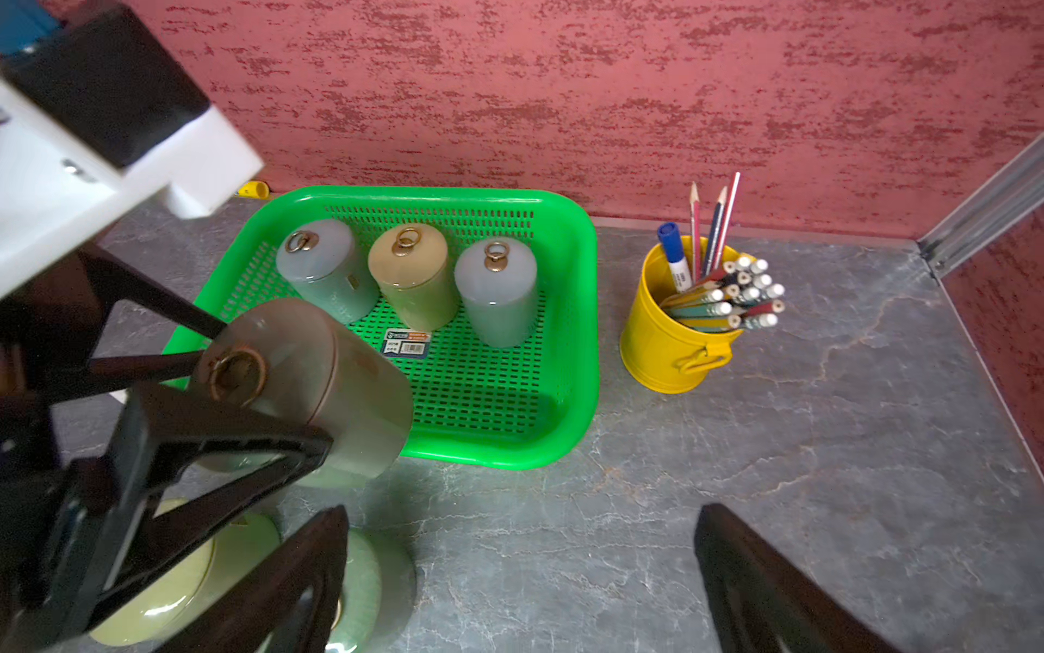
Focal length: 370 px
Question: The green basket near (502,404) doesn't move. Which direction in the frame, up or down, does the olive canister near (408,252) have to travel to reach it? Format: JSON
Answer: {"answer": "down"}

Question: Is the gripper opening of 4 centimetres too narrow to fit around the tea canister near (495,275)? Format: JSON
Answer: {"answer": true}

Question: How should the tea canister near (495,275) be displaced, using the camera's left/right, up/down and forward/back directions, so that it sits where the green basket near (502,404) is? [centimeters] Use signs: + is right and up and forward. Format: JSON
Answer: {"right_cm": 0.5, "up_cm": -11.9, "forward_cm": 3.4}

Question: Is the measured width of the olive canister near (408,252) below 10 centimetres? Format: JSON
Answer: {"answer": true}

